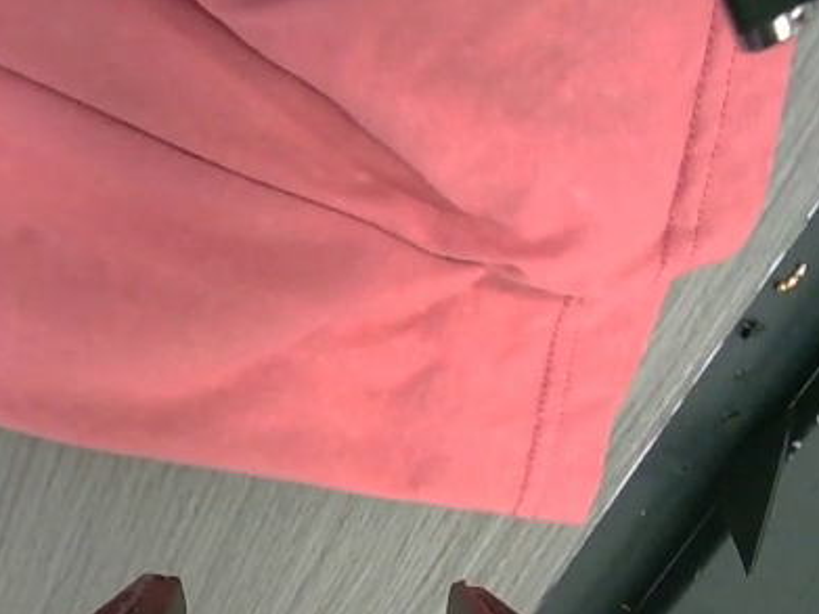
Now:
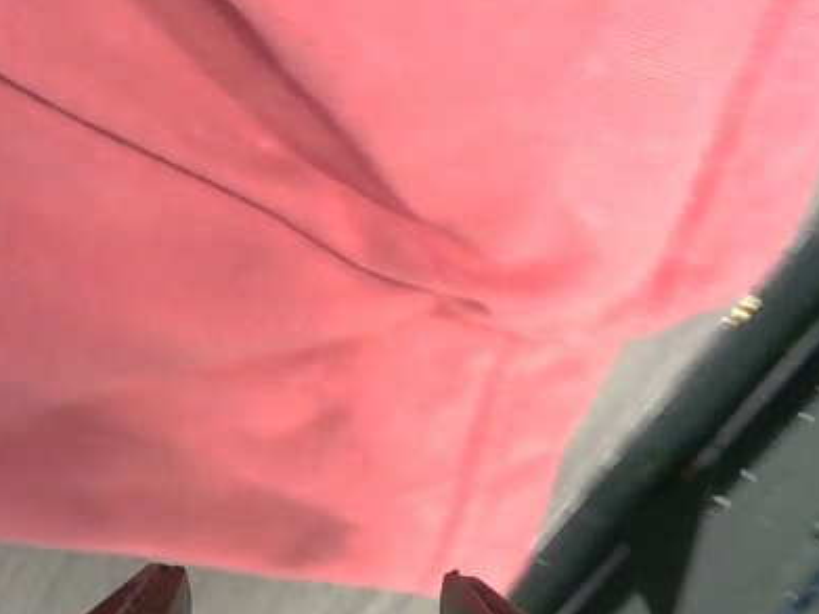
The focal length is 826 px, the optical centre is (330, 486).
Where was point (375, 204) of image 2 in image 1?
[436, 208]
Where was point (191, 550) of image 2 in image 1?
[335, 477]
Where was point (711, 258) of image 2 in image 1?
[700, 221]
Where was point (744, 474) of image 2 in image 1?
[818, 420]
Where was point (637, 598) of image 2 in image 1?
[730, 538]
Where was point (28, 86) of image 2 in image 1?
[212, 160]
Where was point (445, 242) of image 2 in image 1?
[485, 227]
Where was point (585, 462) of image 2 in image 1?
[654, 409]
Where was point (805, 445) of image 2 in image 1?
out of view
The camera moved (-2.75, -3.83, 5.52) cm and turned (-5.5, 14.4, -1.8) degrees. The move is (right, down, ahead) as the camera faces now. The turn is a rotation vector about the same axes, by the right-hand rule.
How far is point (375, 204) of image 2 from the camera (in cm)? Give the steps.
In image 1: (436, 208)
Lens distortion: small
With the camera's turn undone = (436, 208) rotated by (5.5, -14.4, 1.8) degrees = (238, 117)
Parallax in x = 238 - 375 = -137 px
Pixels from centre = 238 - 330 = -92 px
Depth = (focal length * move right - pixels from centre * move ahead) / parallax = (826 * (-2.75) - (-92) * 5.52) / (-137) = (-2271.5 - (-507.84)) / (-137) = -1763.66 / (-137) = 12.9 cm
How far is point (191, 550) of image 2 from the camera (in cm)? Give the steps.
In image 1: (335, 477)
Lens distortion: small
With the camera's turn undone = (335, 477) rotated by (5.5, -14.4, 1.8) degrees = (124, 392)
Parallax in y = 392 - 550 = -158 px
Pixels from centre = 392 - 486 = -94 px
Depth = (focal length * move down - pixels from centre * move ahead) / parallax = (826 * (-3.83) - (-94) * 5.52) / (-158) = (-3163.58 - (-518.88)) / (-158) = -2644.7 / (-158) = 16.7 cm
